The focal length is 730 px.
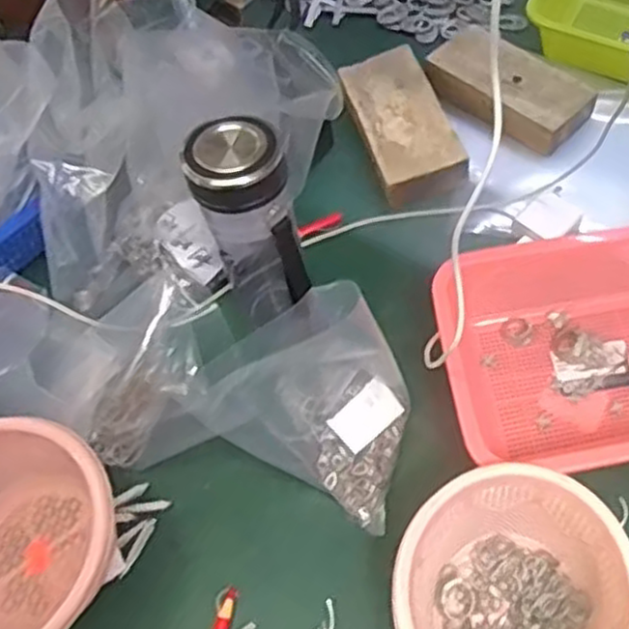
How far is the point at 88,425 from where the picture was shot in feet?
1.971

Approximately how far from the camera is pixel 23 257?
70.9 cm

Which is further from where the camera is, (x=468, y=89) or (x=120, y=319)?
(x=468, y=89)

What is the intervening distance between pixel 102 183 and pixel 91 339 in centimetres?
12.3

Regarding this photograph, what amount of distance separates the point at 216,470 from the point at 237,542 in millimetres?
57

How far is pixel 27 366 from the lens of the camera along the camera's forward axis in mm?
618

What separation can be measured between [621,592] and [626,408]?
165mm

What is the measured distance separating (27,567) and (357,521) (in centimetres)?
22.7

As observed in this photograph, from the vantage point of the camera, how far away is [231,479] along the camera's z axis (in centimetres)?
60.8

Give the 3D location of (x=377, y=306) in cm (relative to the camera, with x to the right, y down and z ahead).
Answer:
(6.0, -0.9, 66.7)

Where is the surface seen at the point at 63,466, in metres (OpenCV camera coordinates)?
(-0.177, 0.106, 0.609)

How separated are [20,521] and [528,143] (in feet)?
1.782

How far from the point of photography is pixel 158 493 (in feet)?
1.992

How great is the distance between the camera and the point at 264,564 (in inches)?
22.53

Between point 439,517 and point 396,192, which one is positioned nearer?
point 439,517

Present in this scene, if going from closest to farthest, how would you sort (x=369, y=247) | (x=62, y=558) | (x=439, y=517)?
1. (x=439, y=517)
2. (x=62, y=558)
3. (x=369, y=247)

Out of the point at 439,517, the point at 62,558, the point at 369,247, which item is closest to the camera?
the point at 439,517

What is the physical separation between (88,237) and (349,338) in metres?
0.260

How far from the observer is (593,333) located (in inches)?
24.19

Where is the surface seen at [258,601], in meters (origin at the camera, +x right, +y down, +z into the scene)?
(-0.032, 0.196, 0.561)

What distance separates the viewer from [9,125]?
2.047 feet

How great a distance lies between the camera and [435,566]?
52.4 cm
